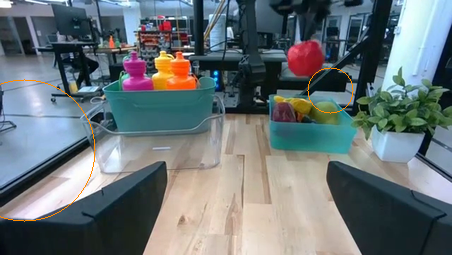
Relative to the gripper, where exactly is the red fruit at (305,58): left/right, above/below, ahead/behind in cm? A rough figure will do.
right 15 cm, up 3 cm, forward 40 cm
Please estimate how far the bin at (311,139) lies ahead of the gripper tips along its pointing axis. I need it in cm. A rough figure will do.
roughly 36 cm
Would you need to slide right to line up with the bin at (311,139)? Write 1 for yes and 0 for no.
1
